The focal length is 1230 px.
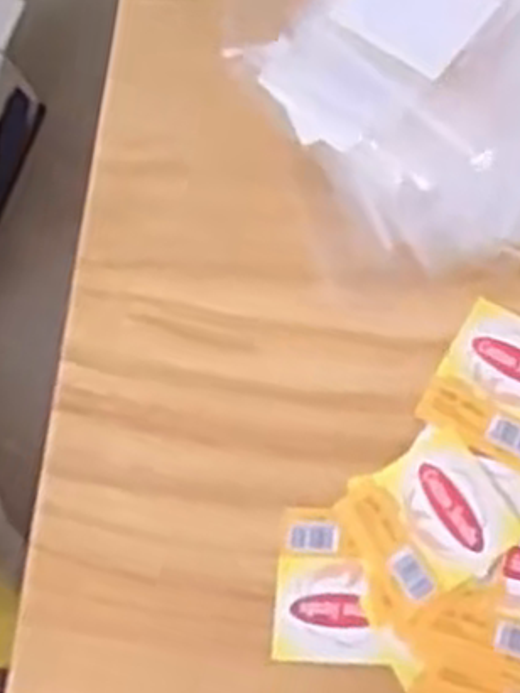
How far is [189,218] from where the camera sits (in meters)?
0.400

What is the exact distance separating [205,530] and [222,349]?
55 millimetres

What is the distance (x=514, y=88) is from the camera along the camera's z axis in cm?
36.8

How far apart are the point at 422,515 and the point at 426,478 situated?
0.011 meters

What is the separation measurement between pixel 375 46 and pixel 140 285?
0.349ft

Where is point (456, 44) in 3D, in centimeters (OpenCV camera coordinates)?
(6.1, -9.4, 37.4)

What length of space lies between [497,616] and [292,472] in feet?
0.240

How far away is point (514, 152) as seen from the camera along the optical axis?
0.363 m

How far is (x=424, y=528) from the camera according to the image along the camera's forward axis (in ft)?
1.199

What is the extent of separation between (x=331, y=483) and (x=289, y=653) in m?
0.049

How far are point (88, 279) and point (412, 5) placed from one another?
0.444 ft

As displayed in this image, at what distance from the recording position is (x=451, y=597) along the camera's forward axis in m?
0.361

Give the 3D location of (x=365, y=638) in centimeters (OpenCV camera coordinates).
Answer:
(3.1, 8.3, 36.5)

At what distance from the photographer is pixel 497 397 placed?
14.59 inches

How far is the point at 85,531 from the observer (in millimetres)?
383

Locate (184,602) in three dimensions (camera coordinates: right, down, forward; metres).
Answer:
(-0.021, 0.074, 0.375)

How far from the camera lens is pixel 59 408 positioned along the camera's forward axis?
1.295 feet

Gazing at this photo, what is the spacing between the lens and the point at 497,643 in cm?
35.7
